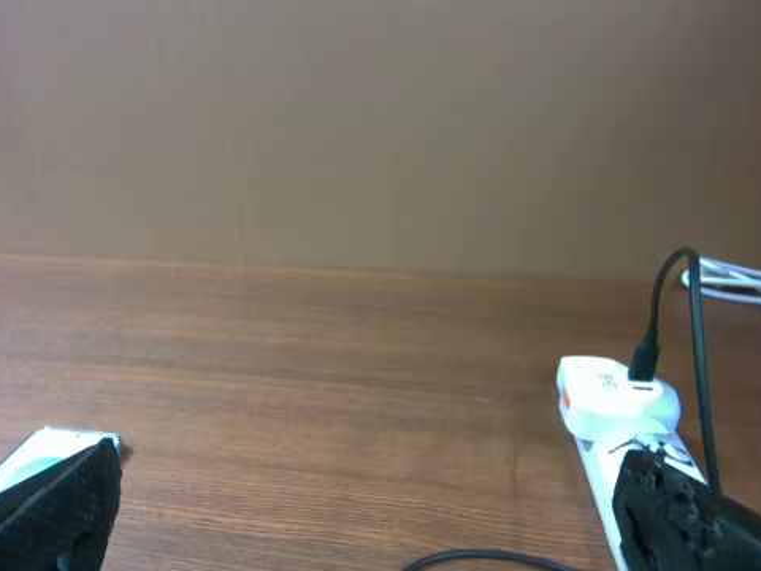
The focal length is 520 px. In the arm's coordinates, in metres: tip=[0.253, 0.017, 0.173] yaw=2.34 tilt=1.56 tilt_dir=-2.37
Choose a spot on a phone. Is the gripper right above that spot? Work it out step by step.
Phone: at (59, 443)
Spot straight below the gripper: below the picture
Offset right in the picture ~ -0.213 m
Offset up in the picture ~ 0.198 m
Picture right, in the arm's axes = (cos(yaw), sin(yaw)) = (cos(2.34), sin(2.34)) = (-0.696, 0.718)
Picture up, in the arm's axes = (-sin(yaw), cos(yaw)) = (-0.718, -0.696)
Move = offset right * picture right + offset up * picture up = -0.213 * (-0.696, 0.718) + 0.198 * (-0.718, -0.696) = (0.006, -0.291) m
Target = tip + move = (0.253, 0.017) + (0.006, -0.291) = (0.259, -0.274) m
Distance to move = sqrt(0.006**2 + (-0.291)**2) = 0.291 m
Lined up (within 0.02 m)? 0.291 >= 0.02, so no
